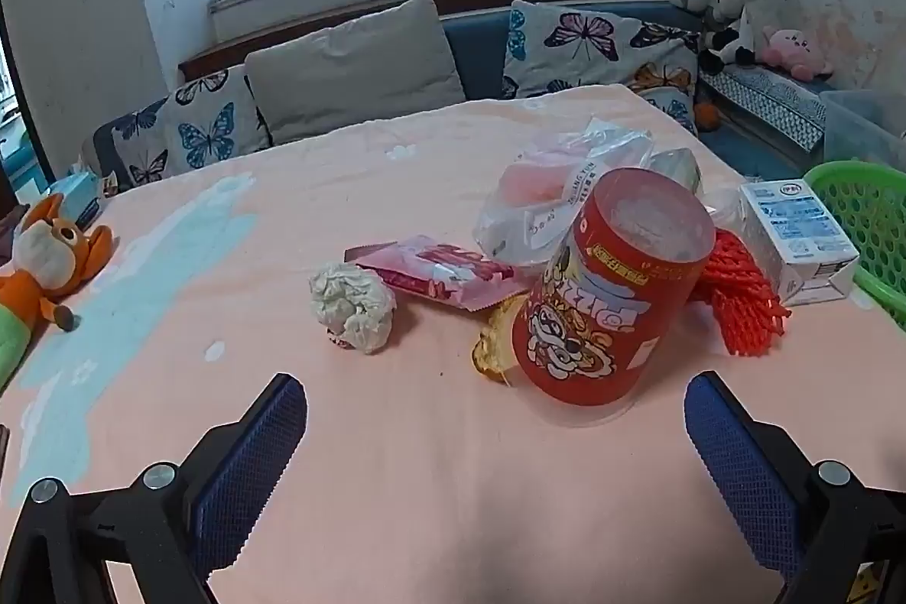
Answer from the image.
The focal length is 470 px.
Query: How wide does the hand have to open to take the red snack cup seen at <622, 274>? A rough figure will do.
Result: 6 cm
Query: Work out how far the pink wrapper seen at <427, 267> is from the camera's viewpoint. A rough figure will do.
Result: 31 cm
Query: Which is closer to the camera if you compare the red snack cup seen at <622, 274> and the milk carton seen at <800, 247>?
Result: The red snack cup
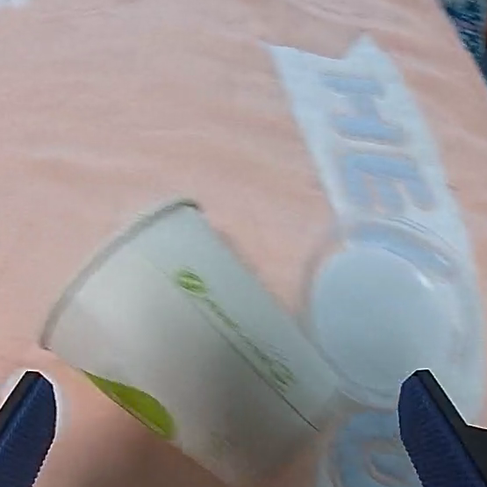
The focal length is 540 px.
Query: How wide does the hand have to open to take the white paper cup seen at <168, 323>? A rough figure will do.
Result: 6 cm
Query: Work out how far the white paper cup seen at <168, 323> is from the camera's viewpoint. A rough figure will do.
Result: 15 cm
